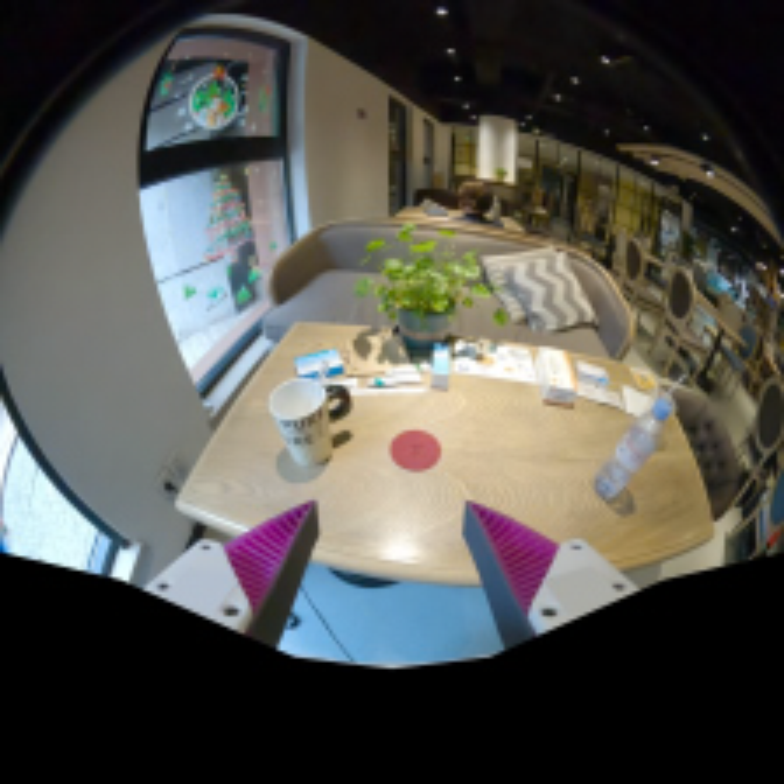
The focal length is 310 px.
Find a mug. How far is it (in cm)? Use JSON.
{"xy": [309, 435], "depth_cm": 45.2}
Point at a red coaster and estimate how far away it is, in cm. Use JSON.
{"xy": [411, 449], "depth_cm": 54.0}
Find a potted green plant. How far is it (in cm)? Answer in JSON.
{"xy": [421, 288], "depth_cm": 64.6}
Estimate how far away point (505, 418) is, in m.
0.600
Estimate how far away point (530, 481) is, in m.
0.485
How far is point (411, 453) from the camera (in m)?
0.536
